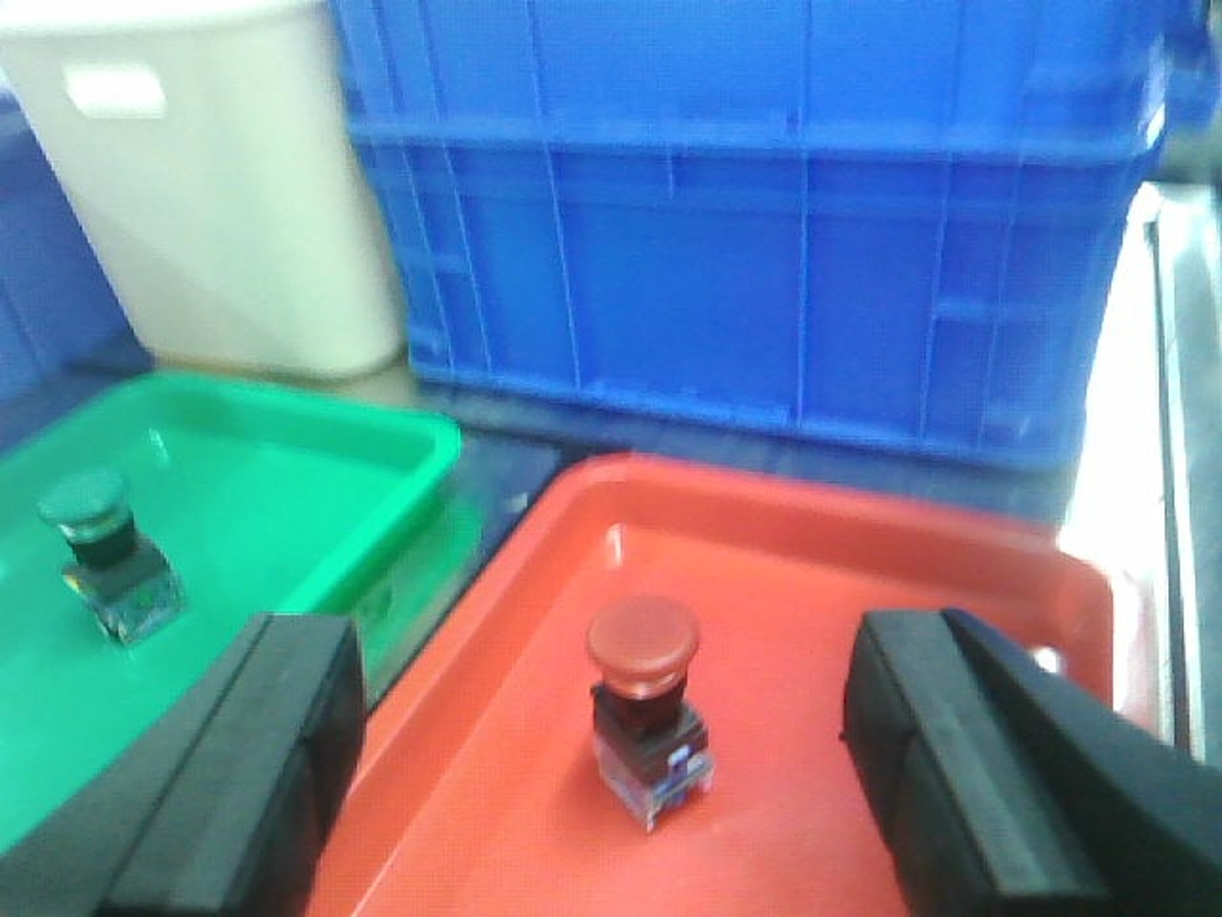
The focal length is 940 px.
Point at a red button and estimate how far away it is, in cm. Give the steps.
Position in the image: (646, 711)
Edge pixels: (636, 598), (660, 814)
Size in pixels = √((660 - 636)² + (814 - 598)²) = 217 px
Physical size ≈ 7.8 cm
Depth = focal length × physical size / size in pixels = 940 × 7.8 / 217 = 33.8 cm
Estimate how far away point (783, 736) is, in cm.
36.4
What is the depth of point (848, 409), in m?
0.509
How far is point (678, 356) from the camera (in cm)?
53.9
